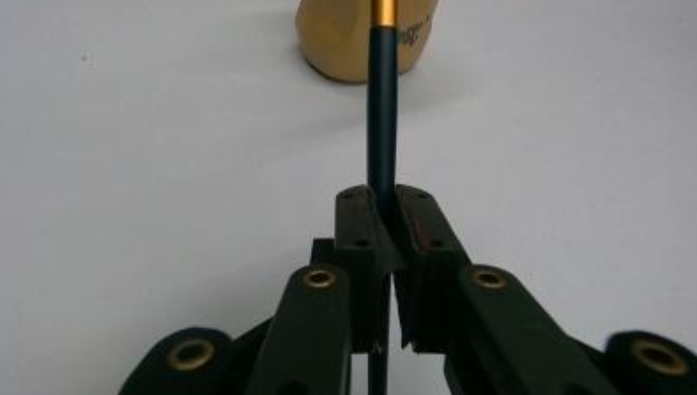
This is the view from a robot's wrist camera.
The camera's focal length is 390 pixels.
Give me the range from the camera to the dark shaft @ (379, 139). Round it. 9 centimetres
For my depth test, please say which of point (305, 259) and the pot @ (358, 36) is the farther object. The pot @ (358, 36)
is point (115, 193) nearer to camera compared to point (165, 298) Nope
Is point (266, 316) at a shallower depth than point (577, 314)? Yep
